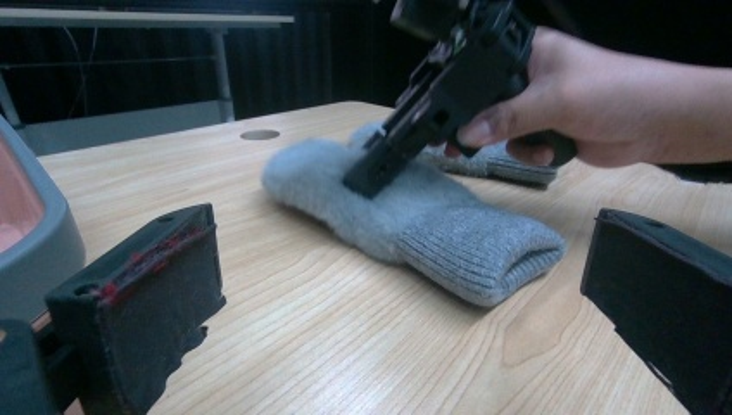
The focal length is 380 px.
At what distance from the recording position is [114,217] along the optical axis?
28.0cm

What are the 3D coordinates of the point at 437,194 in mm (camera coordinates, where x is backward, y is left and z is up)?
(-251, -48, 9)

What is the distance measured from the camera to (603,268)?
3.39 inches

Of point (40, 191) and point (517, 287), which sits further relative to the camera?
point (517, 287)

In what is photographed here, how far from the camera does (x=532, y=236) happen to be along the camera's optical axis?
20.1 centimetres

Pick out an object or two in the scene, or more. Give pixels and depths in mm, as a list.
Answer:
- pinched mitten (432, 215): 226 mm

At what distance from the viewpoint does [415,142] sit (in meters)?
0.22

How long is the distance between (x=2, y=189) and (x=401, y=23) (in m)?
0.27

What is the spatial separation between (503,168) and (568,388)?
228 millimetres

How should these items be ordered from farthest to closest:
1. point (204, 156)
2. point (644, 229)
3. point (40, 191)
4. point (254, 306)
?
1. point (204, 156)
2. point (254, 306)
3. point (40, 191)
4. point (644, 229)

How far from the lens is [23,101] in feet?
4.41

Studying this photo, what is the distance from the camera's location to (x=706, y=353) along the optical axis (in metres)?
0.06

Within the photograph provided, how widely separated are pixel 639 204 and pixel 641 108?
153 mm

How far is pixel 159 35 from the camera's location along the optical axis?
5.086 feet

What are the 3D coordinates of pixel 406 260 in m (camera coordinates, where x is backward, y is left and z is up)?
(-0.218, -0.023, -0.030)

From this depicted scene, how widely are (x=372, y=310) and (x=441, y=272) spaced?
41mm

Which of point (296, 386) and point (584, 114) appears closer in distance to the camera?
point (296, 386)

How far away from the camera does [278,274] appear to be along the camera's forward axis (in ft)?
0.72
